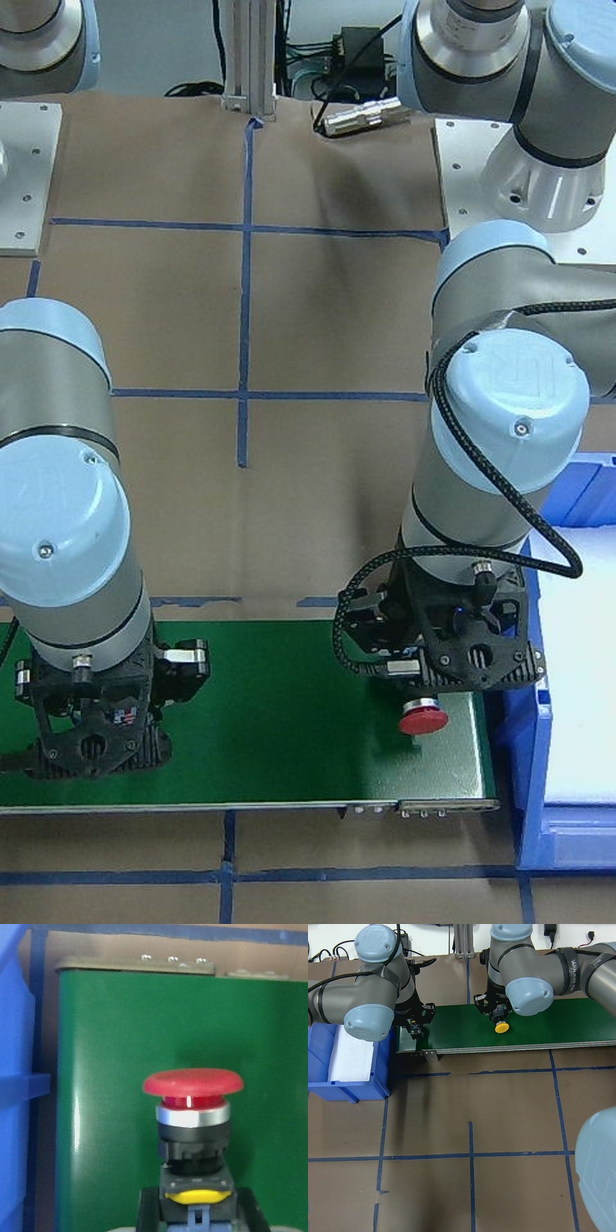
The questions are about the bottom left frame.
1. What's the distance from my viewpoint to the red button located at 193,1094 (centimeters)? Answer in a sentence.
The red button located at 193,1094 appears at a camera distance of 13.8 cm.
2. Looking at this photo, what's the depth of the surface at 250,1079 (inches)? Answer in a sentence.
The distance from the camera to the surface at 250,1079 is 7.8 in.
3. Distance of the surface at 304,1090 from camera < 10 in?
Yes.
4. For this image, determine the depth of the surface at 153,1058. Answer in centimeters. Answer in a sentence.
The camera is separated from the surface at 153,1058 by 19.5 cm.
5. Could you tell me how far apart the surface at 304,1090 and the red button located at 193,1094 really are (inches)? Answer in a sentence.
The direct distance between the surface at 304,1090 and the red button located at 193,1094 works out to 3.5 in.
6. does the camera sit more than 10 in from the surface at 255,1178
No.
